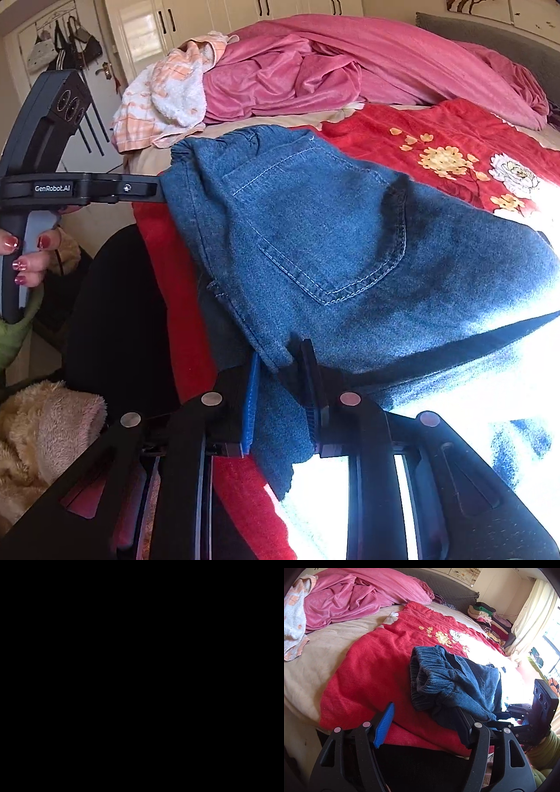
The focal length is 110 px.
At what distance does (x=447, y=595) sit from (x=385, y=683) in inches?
84.00

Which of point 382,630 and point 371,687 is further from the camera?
point 382,630

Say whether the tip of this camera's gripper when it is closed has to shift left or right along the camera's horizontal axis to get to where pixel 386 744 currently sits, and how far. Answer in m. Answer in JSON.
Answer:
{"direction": "left", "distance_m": 0.044}

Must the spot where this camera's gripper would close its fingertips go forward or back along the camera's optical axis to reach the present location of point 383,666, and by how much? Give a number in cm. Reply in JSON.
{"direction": "forward", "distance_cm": 4.6}

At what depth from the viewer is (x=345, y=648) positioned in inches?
7.22

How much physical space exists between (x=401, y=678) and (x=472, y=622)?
1.524 metres

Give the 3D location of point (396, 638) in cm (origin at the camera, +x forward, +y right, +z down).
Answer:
(25.8, -6.6, -10.2)

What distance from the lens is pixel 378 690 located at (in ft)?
0.475

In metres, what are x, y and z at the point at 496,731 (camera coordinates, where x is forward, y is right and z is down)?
(0.068, 0.065, 0.047)

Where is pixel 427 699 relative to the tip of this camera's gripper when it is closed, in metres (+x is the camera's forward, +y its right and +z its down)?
(0.010, 0.008, -0.006)

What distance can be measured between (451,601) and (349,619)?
2006mm

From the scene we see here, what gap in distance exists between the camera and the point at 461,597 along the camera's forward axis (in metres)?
1.539

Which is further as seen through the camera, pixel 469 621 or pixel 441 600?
pixel 441 600

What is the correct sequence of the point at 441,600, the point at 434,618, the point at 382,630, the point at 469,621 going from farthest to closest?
the point at 441,600, the point at 469,621, the point at 434,618, the point at 382,630

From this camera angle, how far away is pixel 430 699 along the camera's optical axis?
0.449 ft

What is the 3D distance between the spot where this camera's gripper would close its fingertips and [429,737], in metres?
0.052

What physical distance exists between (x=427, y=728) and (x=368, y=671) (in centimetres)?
12.6

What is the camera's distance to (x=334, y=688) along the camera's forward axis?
0.117m

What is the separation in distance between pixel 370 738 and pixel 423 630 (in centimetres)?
33.9

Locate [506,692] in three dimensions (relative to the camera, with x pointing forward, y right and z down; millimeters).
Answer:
(259, 267, 44)

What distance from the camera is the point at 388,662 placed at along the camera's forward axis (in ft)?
0.610

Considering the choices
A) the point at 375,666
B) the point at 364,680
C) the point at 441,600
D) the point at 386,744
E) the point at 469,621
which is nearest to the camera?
the point at 386,744

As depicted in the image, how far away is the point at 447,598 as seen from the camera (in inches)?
60.83

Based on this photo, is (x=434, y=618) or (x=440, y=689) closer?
(x=440, y=689)

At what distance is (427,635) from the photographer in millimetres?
323

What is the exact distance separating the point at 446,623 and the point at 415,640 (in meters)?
0.354

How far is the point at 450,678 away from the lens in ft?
0.417
